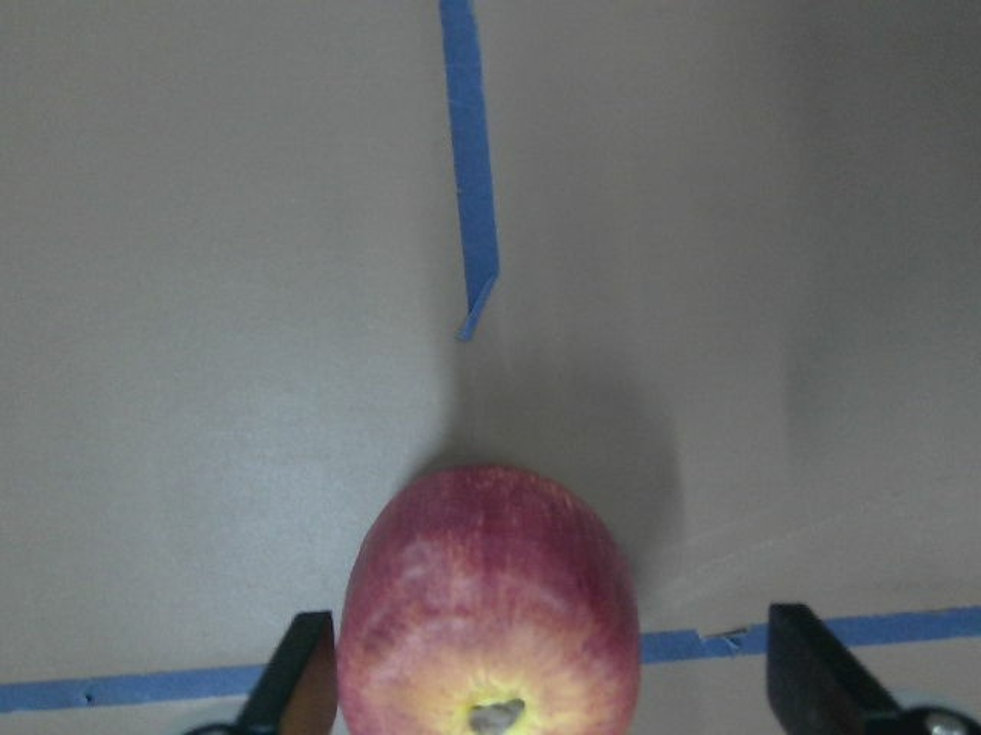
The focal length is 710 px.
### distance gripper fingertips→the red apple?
Close to 0.7 inches.

